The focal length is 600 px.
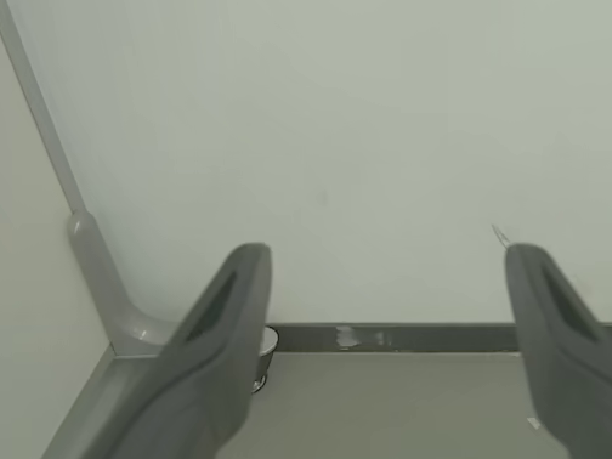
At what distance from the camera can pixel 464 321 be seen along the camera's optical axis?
0.724 m

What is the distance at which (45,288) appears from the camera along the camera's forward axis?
641 mm

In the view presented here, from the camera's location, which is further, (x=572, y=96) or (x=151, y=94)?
(x=151, y=94)

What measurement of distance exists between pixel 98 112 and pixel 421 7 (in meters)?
0.351

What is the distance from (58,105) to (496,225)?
478mm

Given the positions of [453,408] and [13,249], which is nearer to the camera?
[13,249]

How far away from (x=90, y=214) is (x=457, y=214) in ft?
1.323

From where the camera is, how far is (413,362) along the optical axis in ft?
2.443

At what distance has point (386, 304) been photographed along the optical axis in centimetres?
73.0

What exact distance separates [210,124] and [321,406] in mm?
348

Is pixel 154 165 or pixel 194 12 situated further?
pixel 154 165

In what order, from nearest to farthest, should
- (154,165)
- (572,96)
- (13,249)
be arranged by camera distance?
1. (572,96)
2. (13,249)
3. (154,165)

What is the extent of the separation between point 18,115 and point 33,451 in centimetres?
32.2

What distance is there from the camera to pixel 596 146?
0.553 m

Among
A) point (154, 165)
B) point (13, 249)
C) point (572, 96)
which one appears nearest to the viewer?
point (572, 96)

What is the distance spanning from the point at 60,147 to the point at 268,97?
23.4 cm

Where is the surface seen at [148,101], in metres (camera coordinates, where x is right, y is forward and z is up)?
(-0.158, 0.626, 0.132)

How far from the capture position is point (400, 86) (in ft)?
1.843

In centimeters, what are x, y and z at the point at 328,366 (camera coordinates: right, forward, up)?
(3.1, 76.4, -17.1)

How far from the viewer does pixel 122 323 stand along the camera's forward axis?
2.394 ft

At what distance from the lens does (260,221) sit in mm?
690

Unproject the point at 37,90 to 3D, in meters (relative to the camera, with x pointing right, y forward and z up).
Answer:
(-0.267, 0.627, 0.141)

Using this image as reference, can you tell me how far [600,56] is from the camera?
1.641 feet
